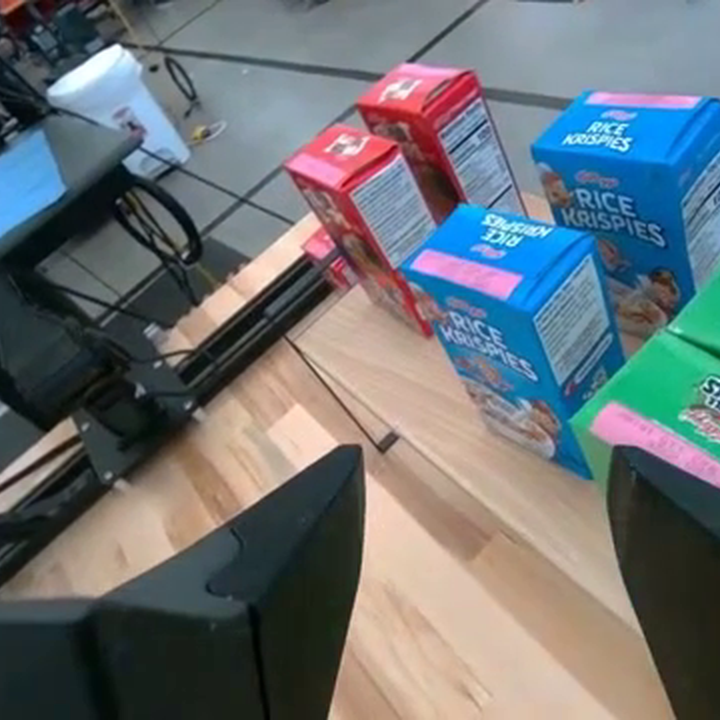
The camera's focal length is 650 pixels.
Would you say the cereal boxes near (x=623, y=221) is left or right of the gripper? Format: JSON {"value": "right"}
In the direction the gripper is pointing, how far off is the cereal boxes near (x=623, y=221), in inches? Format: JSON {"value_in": 8.1}
